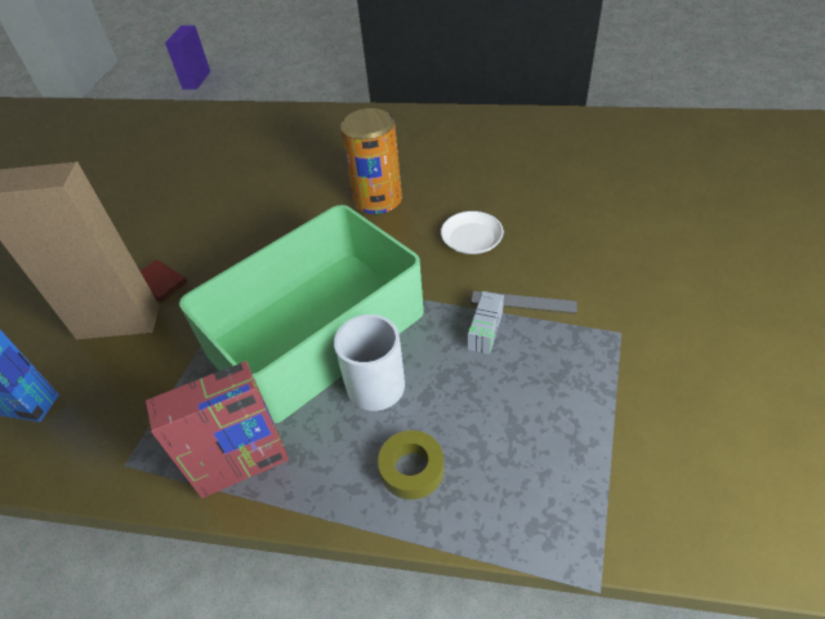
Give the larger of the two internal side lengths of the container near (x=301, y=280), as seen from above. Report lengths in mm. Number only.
208
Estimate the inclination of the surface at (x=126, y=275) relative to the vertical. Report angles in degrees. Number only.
0
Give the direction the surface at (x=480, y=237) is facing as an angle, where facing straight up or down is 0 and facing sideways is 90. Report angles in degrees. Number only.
0
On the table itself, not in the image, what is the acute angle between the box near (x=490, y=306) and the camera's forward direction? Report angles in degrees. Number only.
23
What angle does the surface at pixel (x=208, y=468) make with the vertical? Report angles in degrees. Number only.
0
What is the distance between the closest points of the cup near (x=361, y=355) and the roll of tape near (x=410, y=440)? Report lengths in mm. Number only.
41
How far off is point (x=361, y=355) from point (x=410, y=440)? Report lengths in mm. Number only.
111
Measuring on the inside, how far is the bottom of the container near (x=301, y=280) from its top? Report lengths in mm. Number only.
77
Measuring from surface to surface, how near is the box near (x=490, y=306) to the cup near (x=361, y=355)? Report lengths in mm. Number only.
75
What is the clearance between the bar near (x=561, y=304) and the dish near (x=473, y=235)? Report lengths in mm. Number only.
56
